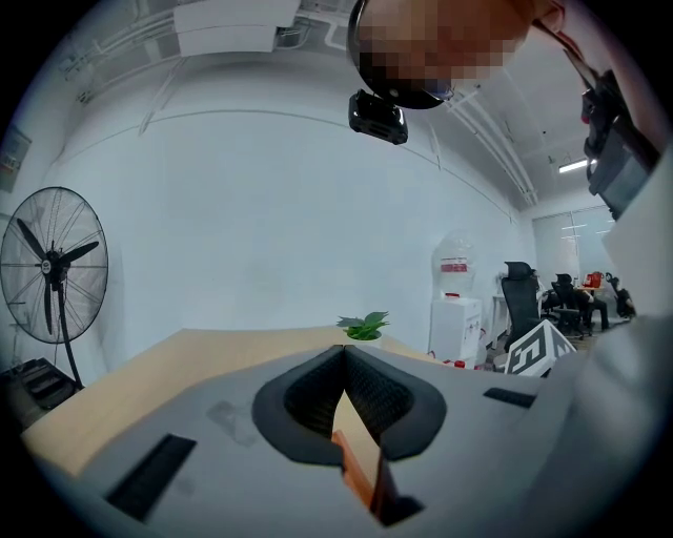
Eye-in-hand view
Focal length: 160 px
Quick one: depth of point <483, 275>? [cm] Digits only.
146.6

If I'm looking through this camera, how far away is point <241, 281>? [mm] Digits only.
697

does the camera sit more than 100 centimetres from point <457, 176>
Yes

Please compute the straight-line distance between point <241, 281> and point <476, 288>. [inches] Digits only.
82.3

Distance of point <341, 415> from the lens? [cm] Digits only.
24.1

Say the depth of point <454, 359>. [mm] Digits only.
868

